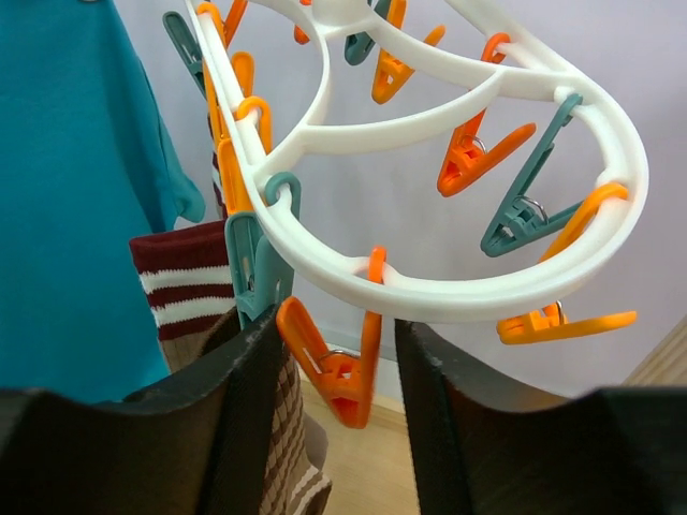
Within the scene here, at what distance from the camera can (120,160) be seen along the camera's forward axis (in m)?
0.381

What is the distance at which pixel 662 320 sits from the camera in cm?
50.2

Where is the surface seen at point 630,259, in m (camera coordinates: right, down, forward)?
(0.325, 0.001, 0.467)

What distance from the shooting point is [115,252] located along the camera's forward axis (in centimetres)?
41.4

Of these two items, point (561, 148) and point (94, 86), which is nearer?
point (94, 86)

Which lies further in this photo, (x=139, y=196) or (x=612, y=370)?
(x=612, y=370)

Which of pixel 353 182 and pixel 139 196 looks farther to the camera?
pixel 353 182

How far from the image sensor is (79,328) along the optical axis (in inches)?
16.83

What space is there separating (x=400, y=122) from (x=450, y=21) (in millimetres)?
316

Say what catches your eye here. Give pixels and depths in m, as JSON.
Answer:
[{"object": "orange clip", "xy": [322, 365], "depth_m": 0.132}]

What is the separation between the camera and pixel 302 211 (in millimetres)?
556

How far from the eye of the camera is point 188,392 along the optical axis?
0.078 meters

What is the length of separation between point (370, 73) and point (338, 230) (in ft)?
0.661

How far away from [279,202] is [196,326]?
0.099 m

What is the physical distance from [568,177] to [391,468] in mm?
388

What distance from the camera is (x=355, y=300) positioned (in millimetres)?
108

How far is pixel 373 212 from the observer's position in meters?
0.527

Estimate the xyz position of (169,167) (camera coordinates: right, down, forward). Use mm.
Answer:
(-172, -90, 415)
